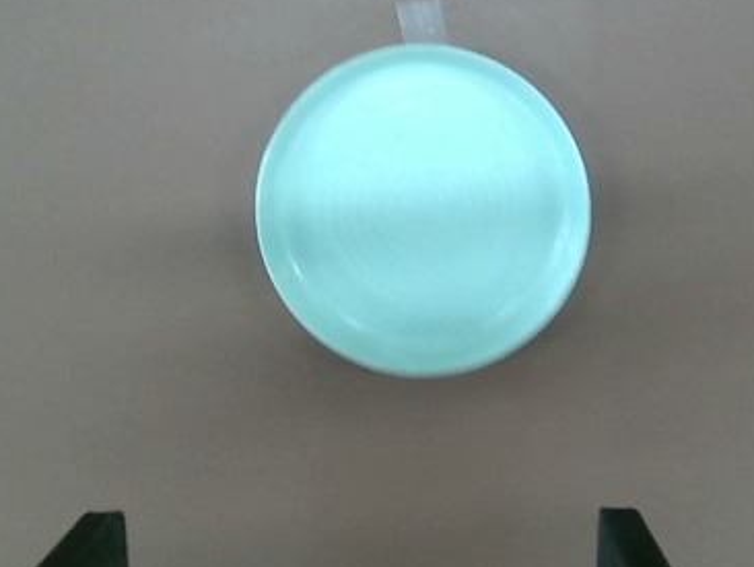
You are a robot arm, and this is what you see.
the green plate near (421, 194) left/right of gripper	right
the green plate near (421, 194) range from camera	45.0 cm
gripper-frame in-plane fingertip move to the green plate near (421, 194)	1.5 cm to the right and 5.4 cm up
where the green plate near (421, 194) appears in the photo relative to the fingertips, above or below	above
